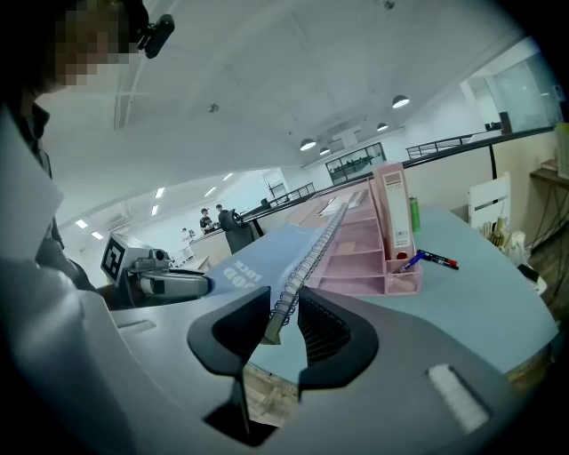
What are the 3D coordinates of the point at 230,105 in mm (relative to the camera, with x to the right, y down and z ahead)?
(-1181, -2499, 2235)

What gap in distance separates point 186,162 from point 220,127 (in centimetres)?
113.8

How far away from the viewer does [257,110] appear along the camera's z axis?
8.976 ft

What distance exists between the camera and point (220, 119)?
2.412 m

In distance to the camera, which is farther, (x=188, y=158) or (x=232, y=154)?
(x=232, y=154)

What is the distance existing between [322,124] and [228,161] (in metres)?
3.928

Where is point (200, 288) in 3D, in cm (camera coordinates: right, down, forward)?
(-10.9, 8.6, 14.5)

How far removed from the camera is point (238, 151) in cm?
312.1

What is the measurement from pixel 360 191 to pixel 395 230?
256 millimetres

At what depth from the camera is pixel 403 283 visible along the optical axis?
269mm

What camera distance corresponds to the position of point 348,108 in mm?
3821

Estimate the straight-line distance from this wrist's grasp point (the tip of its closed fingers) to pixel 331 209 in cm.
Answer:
38.9

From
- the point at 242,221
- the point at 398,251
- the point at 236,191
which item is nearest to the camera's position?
the point at 398,251

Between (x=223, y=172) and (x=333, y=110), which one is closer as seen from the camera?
(x=223, y=172)

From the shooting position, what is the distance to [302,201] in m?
0.931

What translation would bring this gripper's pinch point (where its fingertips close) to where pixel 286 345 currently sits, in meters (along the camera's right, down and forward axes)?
(0.010, 0.271, 0.170)

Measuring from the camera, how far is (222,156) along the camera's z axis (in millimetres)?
2785

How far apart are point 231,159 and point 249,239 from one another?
9.231 feet

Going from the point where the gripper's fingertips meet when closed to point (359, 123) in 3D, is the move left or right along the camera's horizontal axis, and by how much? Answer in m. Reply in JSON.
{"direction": "right", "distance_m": 3.226}

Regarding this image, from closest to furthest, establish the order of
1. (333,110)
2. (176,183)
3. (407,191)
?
(407,191)
(176,183)
(333,110)

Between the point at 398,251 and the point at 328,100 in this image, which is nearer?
the point at 398,251

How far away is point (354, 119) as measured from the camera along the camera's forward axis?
462.3 cm

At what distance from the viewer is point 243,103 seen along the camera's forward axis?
234.6 cm

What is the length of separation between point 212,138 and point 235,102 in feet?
3.017

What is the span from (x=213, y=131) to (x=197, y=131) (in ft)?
1.225

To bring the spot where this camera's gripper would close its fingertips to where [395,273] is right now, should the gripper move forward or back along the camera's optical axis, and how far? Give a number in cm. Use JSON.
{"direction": "forward", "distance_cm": 18.8}

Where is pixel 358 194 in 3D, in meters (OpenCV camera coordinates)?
(0.273, -0.101, 0.460)
